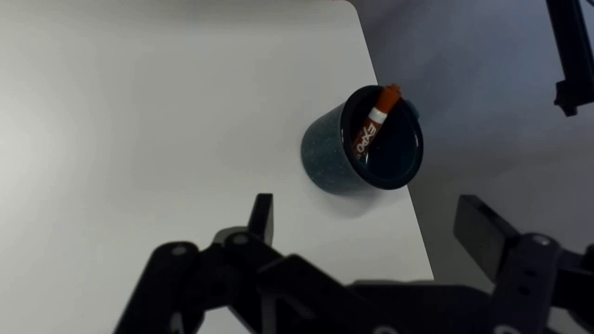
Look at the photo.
Operator: Depth to the round dark-teal mug near <328, 156>, please. I need it in metres.
Robot: 0.337
Operator: How far is the slim reddish-brown marker near <374, 123> from me, looking through this camera in metres?
Robot: 0.339
Operator: Which lies at a shorter distance from the camera: point <510, 211> or point <134, 52>?
Robot: point <134, 52>
Operator: Check which of point <306, 50> and the long white table near <185, 116> is farther from the camera.
Robot: point <306, 50>
